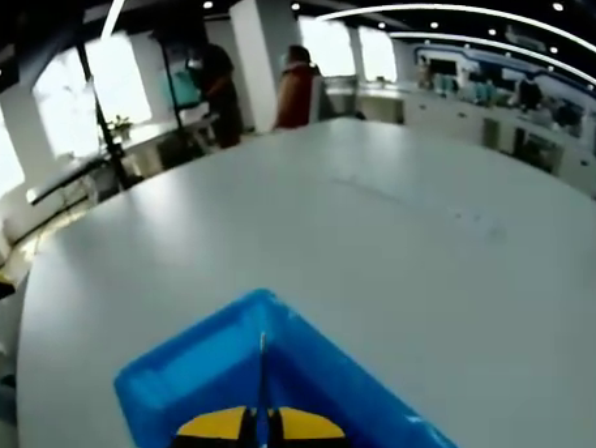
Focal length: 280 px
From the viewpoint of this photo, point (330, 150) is 67.5 cm away.
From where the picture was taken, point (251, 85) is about 363.3 cm away.
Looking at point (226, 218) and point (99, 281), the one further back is point (226, 218).
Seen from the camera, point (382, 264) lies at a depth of 28.4 cm.
